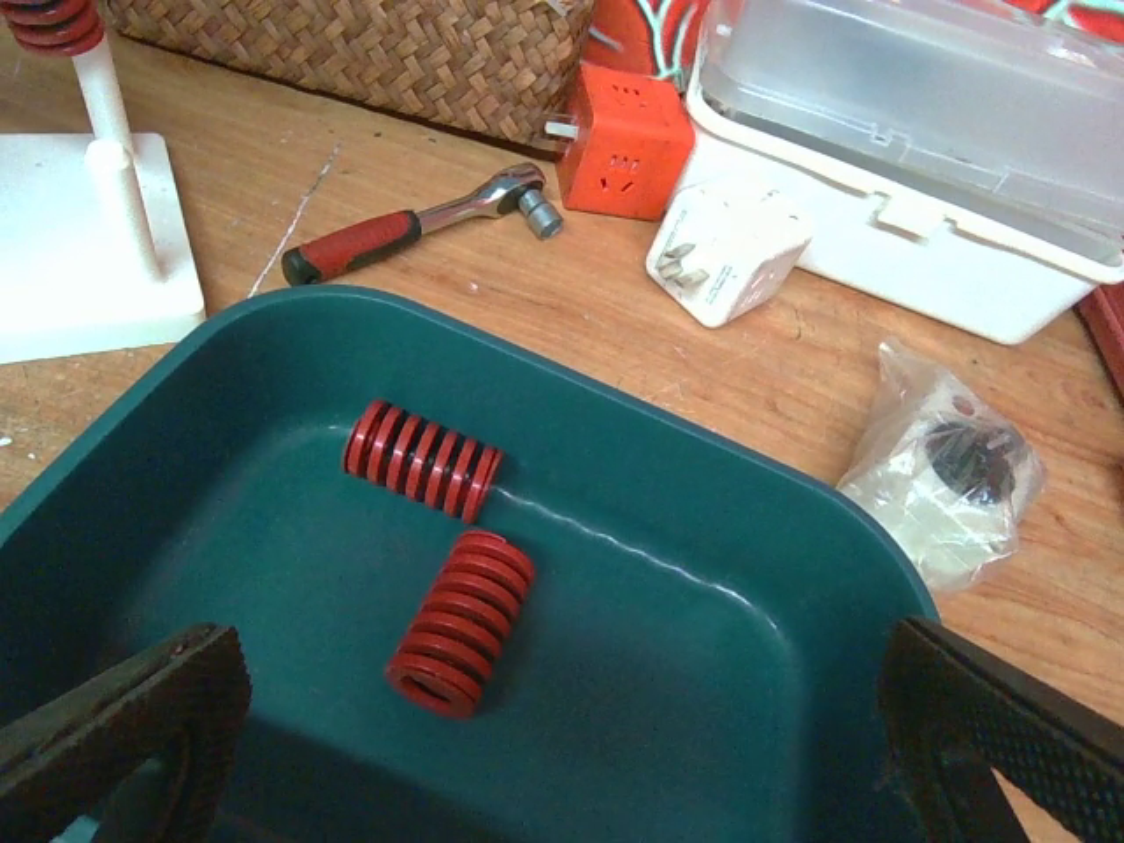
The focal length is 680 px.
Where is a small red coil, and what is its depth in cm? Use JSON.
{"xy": [439, 668], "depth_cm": 19.7}
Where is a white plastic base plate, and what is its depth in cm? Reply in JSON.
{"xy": [72, 299], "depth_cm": 25.4}
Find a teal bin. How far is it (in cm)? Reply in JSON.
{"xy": [680, 692], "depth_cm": 23.7}
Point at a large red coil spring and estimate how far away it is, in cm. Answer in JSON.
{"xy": [57, 27], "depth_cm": 23.9}
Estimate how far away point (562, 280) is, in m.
0.358
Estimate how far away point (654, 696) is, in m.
0.234
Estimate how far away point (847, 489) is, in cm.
29.4
